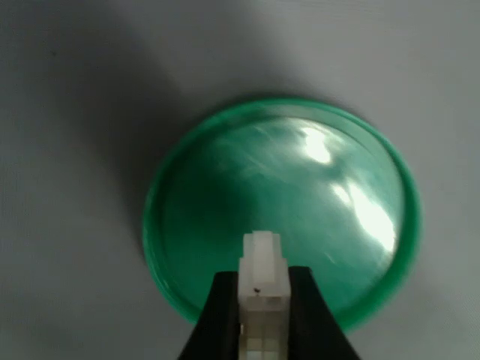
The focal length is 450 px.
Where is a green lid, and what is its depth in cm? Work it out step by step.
Pixel: (294, 168)
Edge pixels: (145, 204), (419, 218)
Span in the image = √((419 - 145)² + (218 - 204)²) = 274 px
Actual span ≈ 8.8 cm
Distance from the camera = focal length × actual span / span in the image = 450 × 8.8 / 274 = 14.5 cm
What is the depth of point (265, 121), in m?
0.137
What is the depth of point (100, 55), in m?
0.131
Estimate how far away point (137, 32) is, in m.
0.129
